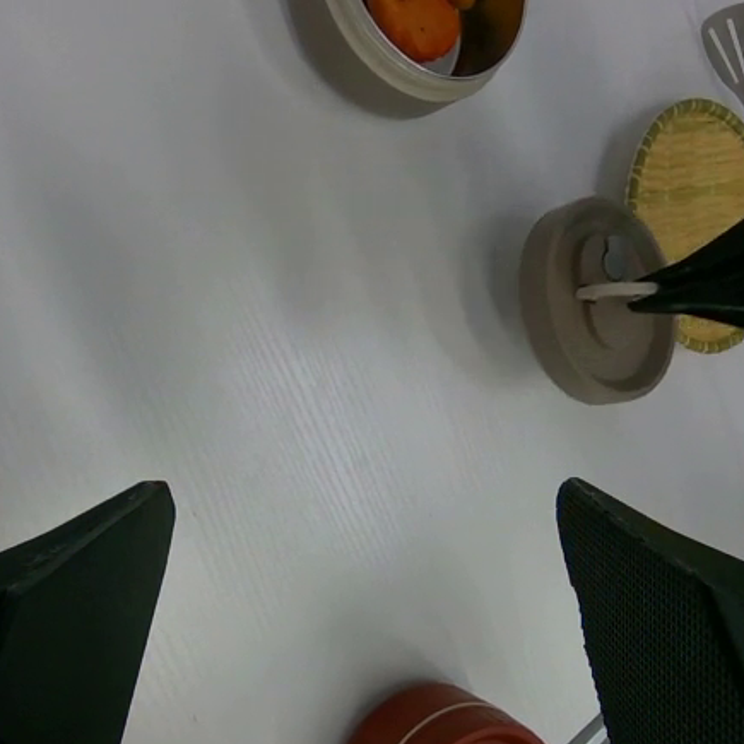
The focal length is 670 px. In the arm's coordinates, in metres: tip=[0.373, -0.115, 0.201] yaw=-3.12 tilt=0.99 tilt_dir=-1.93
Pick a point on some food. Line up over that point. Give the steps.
Food: at (423, 26)
Where the gripper would land: (170, 459)
Error right in the picture ≈ 0.117 m
Error up in the picture ≈ 0.217 m
Picture right, in the arm's axes = (cos(yaw), sin(yaw)) = (cos(-3.12), sin(-3.12)) = (-1.000, -0.022)
Picture up, in the arm's axes = (-sin(yaw), cos(yaw)) = (0.022, -1.000)
Move = error right × picture right + error up × picture up = 0.117 × (-1.000, -0.022) + 0.217 × (0.022, -1.000) = (-0.112, -0.220) m
Goal = tip + move = (0.373, -0.115) + (-0.112, -0.220) = (0.261, -0.335) m
Length of the move = √((-0.112)² + (-0.220)²) = 0.247 m
Lined up before the move (within 0.02 m)? 0.247 ≥ 0.02, so no
